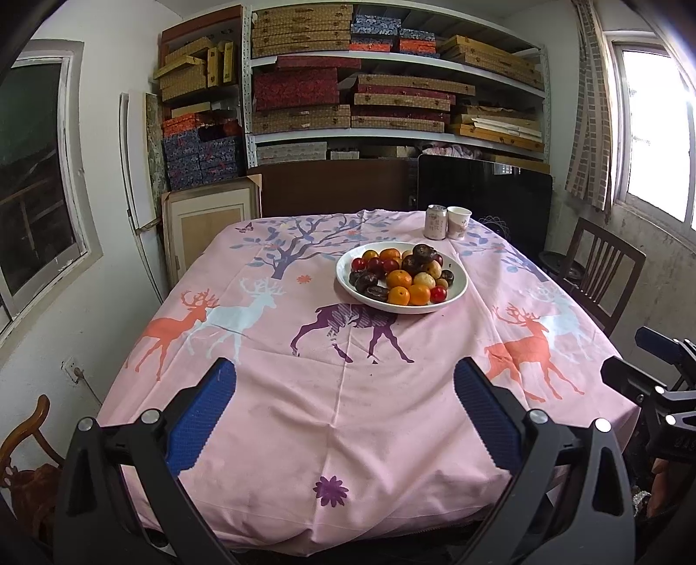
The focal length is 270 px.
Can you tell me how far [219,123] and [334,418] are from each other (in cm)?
187.3

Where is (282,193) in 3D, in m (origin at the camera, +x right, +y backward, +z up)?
(-0.341, -1.394, 0.514)

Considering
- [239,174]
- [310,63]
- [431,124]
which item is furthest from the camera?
[239,174]

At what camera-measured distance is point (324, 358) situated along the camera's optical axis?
14.25 inches

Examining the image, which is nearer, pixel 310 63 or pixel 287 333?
pixel 287 333

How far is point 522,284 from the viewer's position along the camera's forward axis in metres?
0.497

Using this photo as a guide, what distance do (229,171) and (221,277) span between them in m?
1.158

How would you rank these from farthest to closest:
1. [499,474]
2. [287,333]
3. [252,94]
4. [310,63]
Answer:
[252,94], [310,63], [287,333], [499,474]

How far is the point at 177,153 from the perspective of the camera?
1287 millimetres

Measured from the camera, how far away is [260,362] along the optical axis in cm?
34.8

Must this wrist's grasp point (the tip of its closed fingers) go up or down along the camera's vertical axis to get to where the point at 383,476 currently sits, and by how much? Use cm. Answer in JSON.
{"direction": "down", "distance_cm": 14.5}

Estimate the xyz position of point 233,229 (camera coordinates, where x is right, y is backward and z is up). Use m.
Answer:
(-0.371, -0.833, 0.192)

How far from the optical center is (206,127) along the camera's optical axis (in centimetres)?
130.6

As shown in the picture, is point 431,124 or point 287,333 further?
point 431,124

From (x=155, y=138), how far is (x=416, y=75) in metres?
1.769

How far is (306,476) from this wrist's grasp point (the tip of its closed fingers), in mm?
172

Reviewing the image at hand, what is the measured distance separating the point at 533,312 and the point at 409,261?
0.888 feet

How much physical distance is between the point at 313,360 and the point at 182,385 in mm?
189

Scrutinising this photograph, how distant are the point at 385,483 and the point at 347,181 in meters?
1.408

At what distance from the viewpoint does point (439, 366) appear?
339 millimetres

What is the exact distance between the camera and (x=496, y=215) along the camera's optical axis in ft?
4.512

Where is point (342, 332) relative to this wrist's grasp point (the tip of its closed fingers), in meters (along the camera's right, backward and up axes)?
(-0.001, -0.278, -0.037)

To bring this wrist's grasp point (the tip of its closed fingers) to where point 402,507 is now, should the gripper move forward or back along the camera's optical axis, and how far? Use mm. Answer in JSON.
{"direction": "forward", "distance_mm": 44}

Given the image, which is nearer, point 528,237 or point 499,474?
point 499,474

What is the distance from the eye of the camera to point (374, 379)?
1.078ft

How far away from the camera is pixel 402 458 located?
0.728 feet

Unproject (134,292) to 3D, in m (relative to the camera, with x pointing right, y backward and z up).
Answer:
(-1.169, -1.158, -0.036)
